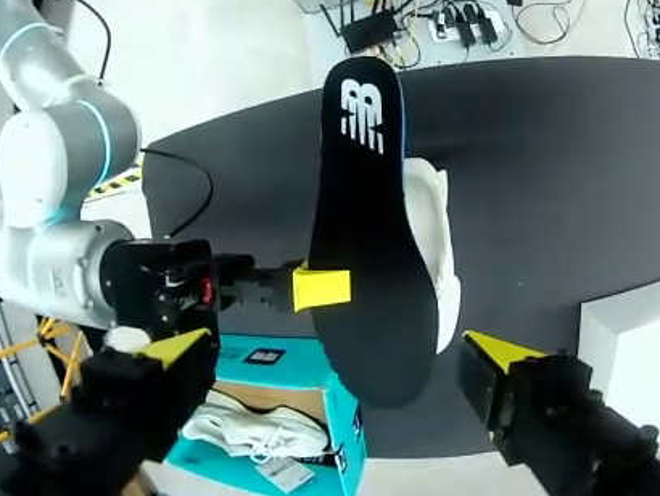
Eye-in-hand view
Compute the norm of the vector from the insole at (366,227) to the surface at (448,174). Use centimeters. 31
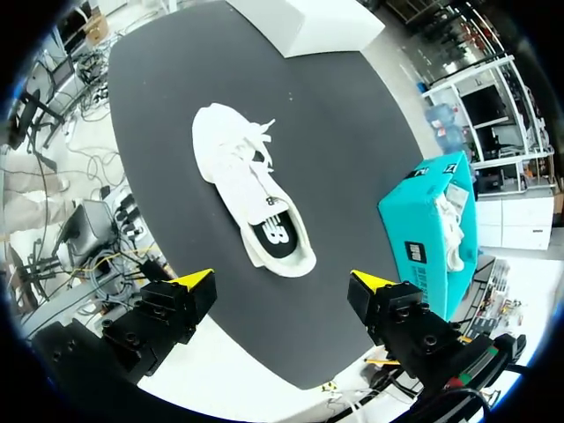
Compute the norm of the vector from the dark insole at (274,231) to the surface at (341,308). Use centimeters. 25
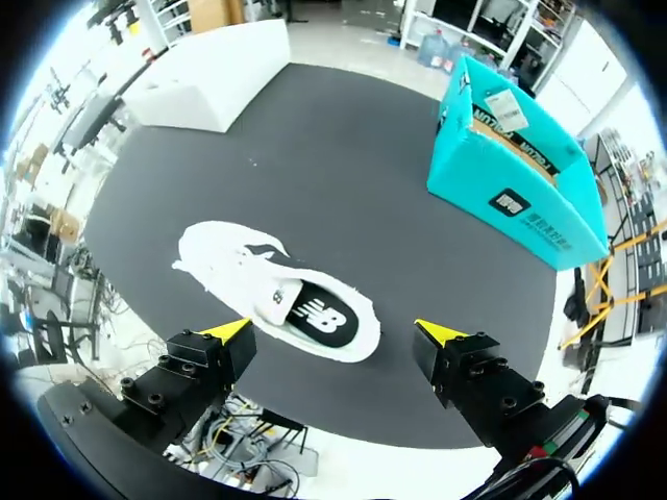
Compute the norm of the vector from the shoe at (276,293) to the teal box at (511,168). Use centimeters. 32
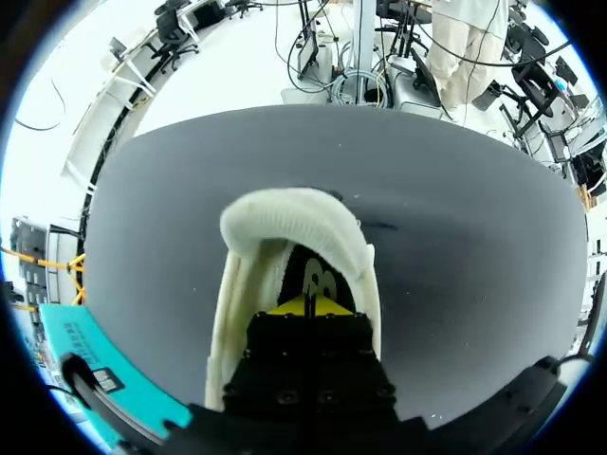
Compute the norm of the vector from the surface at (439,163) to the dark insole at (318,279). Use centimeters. 17
